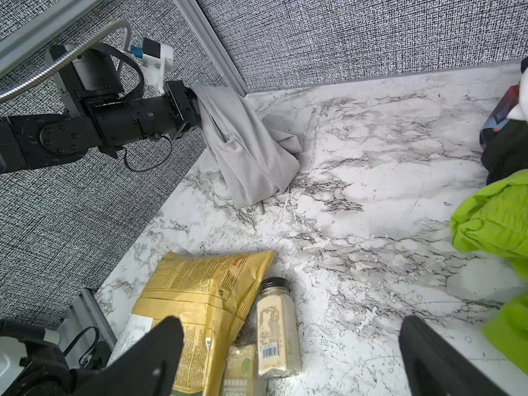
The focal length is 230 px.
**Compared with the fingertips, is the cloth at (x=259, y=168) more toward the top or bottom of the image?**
Top

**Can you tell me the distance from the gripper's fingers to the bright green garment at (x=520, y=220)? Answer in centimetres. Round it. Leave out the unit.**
25

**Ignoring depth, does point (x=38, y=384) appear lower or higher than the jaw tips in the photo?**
Lower

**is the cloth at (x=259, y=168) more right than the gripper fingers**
No

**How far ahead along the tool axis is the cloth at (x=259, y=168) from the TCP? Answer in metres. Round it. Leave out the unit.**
0.34

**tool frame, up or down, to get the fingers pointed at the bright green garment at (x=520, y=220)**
down

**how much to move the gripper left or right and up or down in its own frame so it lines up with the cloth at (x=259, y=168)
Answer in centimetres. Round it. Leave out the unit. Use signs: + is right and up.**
-6, -6

